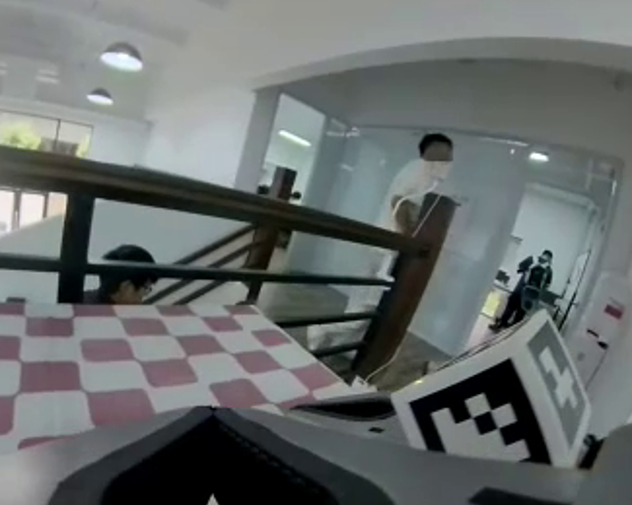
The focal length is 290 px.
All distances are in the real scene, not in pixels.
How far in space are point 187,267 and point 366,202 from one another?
3.851 metres

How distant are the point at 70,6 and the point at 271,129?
12.068 ft

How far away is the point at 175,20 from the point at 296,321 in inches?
192.62

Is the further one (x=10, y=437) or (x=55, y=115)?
(x=55, y=115)

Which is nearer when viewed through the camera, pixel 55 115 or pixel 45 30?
pixel 45 30

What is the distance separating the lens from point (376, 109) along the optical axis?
3999mm

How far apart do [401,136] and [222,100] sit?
2.465m

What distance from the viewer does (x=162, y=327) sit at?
0.496 meters

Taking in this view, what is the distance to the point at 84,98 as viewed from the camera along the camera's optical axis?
4.132 m

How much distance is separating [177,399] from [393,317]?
147.8 cm

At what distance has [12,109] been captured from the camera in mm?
3240

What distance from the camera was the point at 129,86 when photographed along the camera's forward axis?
4.549 m

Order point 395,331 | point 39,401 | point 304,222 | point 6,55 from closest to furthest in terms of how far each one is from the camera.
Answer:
1. point 39,401
2. point 304,222
3. point 395,331
4. point 6,55

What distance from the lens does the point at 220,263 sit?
2372 millimetres

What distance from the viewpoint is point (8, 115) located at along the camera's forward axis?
326.5 centimetres

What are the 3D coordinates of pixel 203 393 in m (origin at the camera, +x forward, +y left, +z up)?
(0.381, 0.154, -0.210)

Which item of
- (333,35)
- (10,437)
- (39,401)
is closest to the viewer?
(10,437)

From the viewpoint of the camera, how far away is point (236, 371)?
0.466 meters

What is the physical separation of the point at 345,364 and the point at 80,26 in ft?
19.505

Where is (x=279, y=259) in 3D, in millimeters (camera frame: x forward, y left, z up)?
(4441, 541, -101)

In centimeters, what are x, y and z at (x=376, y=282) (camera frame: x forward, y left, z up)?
(139.9, -27.6, -13.5)

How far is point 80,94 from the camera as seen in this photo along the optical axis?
4.041m
